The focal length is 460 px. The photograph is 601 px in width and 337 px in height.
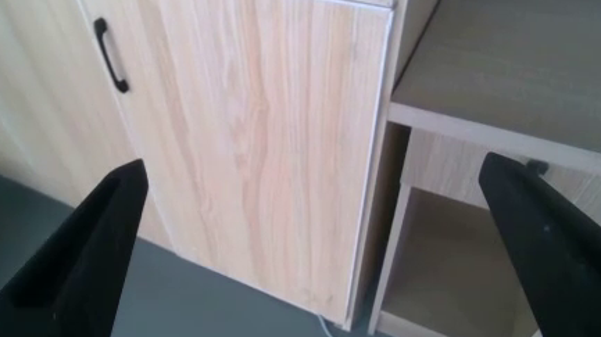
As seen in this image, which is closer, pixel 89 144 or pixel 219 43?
pixel 219 43

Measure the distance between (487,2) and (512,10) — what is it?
36 millimetres

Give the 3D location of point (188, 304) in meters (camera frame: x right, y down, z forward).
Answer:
(-0.263, 0.323, 1.033)

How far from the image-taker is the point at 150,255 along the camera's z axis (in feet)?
3.64

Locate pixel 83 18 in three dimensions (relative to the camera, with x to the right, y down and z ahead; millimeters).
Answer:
(-302, -209, 621)

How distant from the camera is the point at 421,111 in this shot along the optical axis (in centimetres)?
51.6

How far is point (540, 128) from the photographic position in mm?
494

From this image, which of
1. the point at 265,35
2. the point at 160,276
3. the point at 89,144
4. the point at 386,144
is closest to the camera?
the point at 265,35

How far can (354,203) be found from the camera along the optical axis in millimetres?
668

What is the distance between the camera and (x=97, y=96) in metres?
0.73

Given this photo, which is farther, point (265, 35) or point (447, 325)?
point (447, 325)

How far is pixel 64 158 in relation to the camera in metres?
0.94

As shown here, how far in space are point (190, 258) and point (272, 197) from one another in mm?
390

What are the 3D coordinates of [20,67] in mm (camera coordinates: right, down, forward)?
(-491, -178, 767)

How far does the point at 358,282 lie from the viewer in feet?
2.69

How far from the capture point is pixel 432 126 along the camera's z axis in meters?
0.52

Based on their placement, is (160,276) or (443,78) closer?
(443,78)

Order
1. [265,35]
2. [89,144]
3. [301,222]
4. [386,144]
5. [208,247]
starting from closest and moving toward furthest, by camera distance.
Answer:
[265,35]
[386,144]
[301,222]
[89,144]
[208,247]

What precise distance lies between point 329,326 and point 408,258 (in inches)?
9.25

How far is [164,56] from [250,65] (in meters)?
0.13

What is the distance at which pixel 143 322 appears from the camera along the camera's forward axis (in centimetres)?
100.1

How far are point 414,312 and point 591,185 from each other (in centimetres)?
52.0

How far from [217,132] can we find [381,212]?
0.28m
